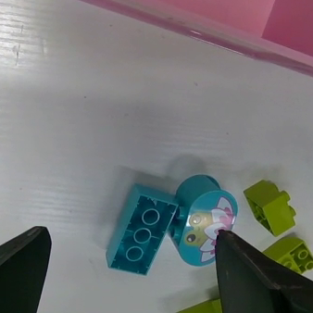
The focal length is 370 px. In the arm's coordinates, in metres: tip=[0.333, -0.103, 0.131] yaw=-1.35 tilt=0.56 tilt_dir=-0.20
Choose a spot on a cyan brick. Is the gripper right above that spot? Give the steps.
Cyan brick: at (143, 228)
Going straight down, the gripper lands at: (94, 158)
Gap right in the image ≈ 0.030 m
Gap up in the image ≈ -0.048 m
Image right, in the arm's axes = (cos(yaw), sin(yaw)) = (cos(-1.35), sin(-1.35)) = (0.219, -0.976)
Image up, in the arm's axes = (-sin(yaw), cos(yaw)) = (0.976, 0.219)
Move = gap right × image right + gap up × image up = 0.030 × (0.219, -0.976) + (-0.048) × (0.976, 0.219) = (-0.040, -0.040) m
Target = tip + move = (0.333, -0.103) + (-0.040, -0.040) = (0.293, -0.143) m
Distance to move = √((-0.040)² + (-0.040)²) = 0.057 m
Lined up (within 0.02 m)? 0.057 ≥ 0.02, so no
